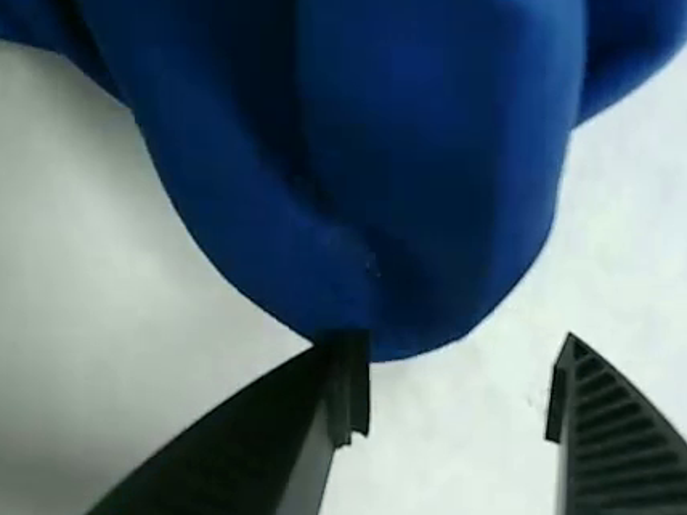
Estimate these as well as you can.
**I need the actual distance from the spot at (x=682, y=127) to the spot at (x=251, y=93), not the on-screen one. Answer in inches.**
3

**Find the depth of the spot at (x=251, y=93). Answer in inches.**
5

**Tell me the distance from the viewpoint to the spot at (x=164, y=379). Answer in inches.**
7

**How far is the spot at (x=658, y=199) from me, looking through this camera, in inches?**
6

**farther from camera: the spot at (x=682, y=127) than the spot at (x=604, y=406)?**
Yes

**So which is further, the spot at (x=310, y=374) or the spot at (x=649, y=186)?**
spot at (x=649, y=186)

**how far away is the spot at (x=658, y=199) from the spot at (x=164, y=379)
Answer in inches.**
5

